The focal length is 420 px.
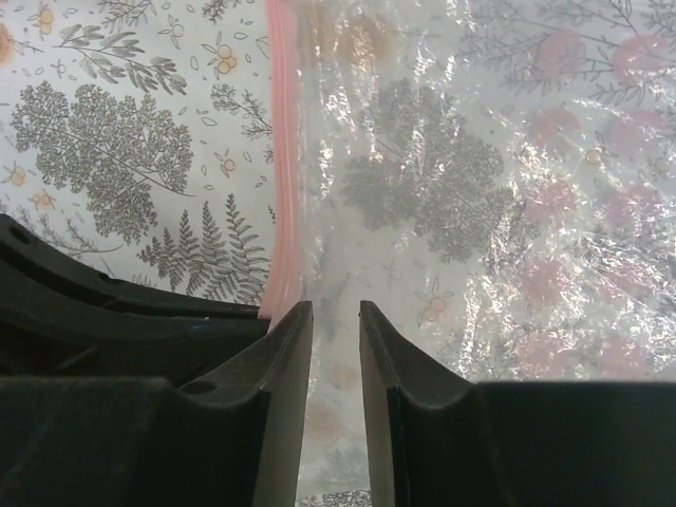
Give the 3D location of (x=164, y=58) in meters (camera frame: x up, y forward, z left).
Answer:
(0.135, 0.277, 0.117)

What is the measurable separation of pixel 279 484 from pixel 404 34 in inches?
9.52

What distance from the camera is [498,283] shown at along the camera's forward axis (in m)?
0.249

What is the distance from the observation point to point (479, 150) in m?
0.241

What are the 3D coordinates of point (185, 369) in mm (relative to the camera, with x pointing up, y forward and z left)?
(-43, 158, 59)

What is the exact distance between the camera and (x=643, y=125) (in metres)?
0.220

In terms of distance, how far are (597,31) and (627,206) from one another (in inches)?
3.75

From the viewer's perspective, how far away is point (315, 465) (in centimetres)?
29.5

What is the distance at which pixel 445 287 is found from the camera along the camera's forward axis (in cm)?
25.6

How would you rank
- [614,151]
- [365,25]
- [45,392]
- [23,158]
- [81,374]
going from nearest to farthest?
[45,392], [81,374], [614,151], [365,25], [23,158]

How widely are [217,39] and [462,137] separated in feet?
0.554

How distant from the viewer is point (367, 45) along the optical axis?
24.6cm

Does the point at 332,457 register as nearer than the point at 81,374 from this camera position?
No

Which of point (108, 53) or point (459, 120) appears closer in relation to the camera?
point (459, 120)

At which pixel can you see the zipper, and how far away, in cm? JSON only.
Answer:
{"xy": [283, 158], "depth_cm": 26.8}

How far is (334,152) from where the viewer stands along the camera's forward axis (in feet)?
0.853

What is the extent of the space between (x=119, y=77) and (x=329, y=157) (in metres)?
0.162

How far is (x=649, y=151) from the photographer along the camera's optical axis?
0.221m
